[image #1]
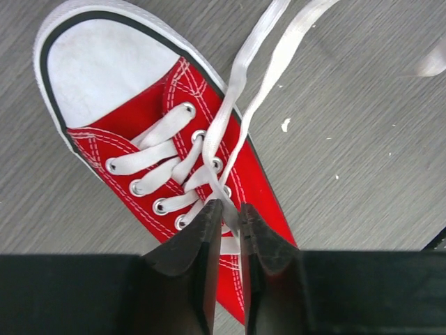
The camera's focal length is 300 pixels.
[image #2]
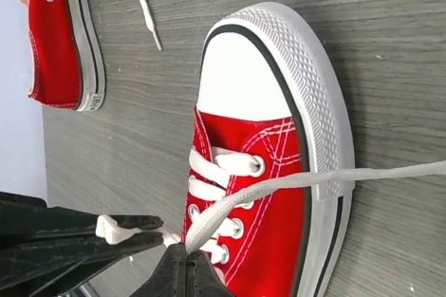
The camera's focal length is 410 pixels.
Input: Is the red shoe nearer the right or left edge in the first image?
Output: left
